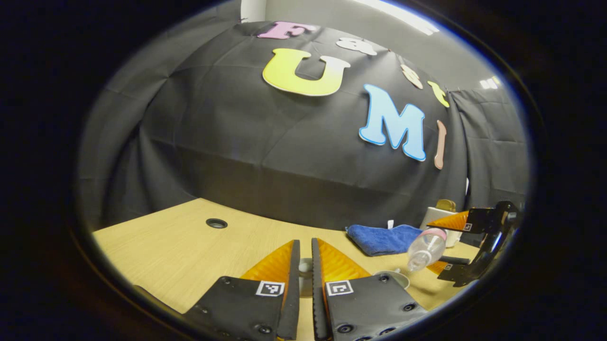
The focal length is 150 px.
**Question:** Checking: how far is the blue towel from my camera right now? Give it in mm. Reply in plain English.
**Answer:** Estimated at 368 mm.

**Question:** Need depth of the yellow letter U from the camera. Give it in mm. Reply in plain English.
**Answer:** The camera is 465 mm from the yellow letter U.

